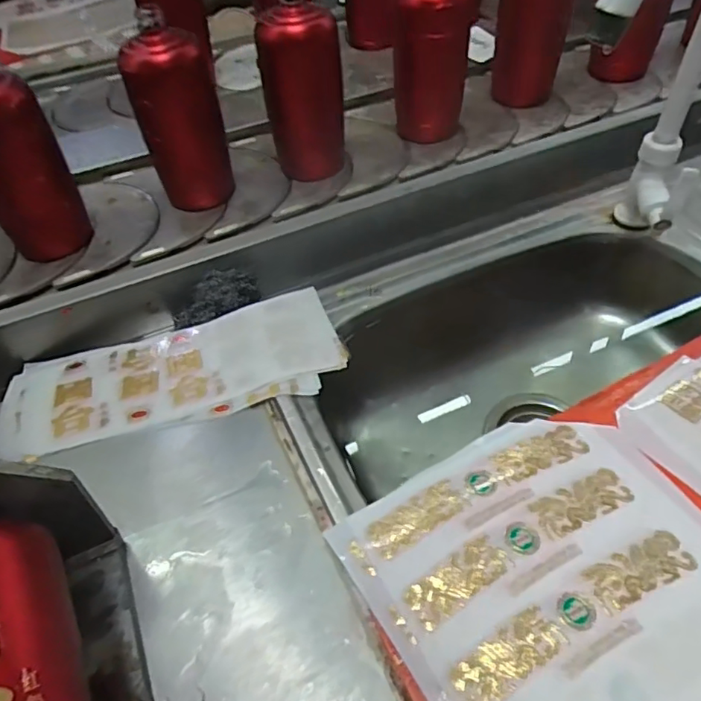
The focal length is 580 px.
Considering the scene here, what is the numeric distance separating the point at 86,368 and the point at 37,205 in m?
0.162

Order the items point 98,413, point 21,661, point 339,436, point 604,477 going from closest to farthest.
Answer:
1. point 21,661
2. point 604,477
3. point 98,413
4. point 339,436

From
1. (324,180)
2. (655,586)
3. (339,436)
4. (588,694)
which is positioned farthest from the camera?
(324,180)

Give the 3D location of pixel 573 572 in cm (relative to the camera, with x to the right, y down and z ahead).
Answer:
(13.9, 13.9, 36.1)

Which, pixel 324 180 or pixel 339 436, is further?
pixel 324 180

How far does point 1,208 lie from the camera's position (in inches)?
21.38

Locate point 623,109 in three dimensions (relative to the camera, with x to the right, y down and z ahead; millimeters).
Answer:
(341, -301, 717)

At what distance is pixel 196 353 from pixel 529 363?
1.139 feet

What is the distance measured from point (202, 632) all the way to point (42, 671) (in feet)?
0.392

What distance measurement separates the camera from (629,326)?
59.0 centimetres

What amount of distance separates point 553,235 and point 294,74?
12.34 inches

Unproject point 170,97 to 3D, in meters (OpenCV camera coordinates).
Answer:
(-0.169, -0.239, 0.539)

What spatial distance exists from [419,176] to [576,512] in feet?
1.348

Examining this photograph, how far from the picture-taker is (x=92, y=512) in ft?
1.210

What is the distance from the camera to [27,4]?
3.512 feet

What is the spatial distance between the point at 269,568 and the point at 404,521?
0.097 meters

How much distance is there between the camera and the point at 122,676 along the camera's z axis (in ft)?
1.093

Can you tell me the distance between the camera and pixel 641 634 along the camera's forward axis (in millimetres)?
337

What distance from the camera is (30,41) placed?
108.7cm

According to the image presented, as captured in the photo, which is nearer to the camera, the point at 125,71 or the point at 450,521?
the point at 450,521

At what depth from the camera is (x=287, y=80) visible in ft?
1.914

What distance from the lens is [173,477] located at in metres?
0.430
